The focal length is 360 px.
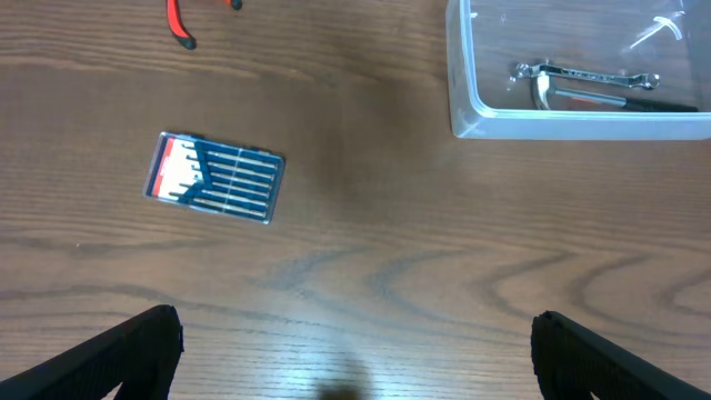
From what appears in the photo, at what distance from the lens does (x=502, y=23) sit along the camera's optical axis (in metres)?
0.416

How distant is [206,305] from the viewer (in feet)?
1.163

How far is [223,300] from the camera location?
0.356m

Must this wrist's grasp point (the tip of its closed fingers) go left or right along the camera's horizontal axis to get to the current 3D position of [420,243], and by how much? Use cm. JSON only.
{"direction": "right", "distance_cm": 6.5}

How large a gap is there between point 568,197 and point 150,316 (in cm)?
41.0

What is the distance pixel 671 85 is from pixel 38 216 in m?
0.704

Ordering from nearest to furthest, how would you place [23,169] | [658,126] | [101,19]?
[658,126] < [23,169] < [101,19]

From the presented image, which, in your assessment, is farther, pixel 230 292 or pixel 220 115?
pixel 220 115

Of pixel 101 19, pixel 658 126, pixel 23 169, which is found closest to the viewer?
pixel 658 126

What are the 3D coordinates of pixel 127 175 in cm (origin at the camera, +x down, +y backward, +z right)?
(-2.6, -37.1, -24.0)

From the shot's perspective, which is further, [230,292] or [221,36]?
[221,36]

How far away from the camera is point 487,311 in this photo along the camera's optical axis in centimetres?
36.4

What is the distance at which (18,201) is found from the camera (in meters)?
0.363

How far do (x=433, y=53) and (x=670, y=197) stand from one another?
0.304 metres

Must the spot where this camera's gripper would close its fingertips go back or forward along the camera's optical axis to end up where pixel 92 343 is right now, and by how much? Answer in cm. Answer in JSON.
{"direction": "back", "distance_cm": 2.4}

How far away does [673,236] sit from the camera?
384mm

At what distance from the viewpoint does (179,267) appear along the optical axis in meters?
0.359

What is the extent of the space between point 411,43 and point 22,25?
42.9 cm

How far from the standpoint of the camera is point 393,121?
39.2 centimetres

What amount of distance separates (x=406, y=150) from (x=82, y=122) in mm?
345

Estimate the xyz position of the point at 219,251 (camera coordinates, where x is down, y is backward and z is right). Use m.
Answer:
(0.052, -0.363, -0.140)

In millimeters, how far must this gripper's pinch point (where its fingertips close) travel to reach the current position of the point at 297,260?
278

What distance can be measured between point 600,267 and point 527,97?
0.199 m

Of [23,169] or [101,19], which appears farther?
[101,19]

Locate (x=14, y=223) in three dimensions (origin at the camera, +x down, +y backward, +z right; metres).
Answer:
(0.024, -0.359, -0.346)

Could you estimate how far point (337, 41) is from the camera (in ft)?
1.328

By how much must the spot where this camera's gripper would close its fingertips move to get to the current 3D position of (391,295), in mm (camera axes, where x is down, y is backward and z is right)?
(61, -268, 34)
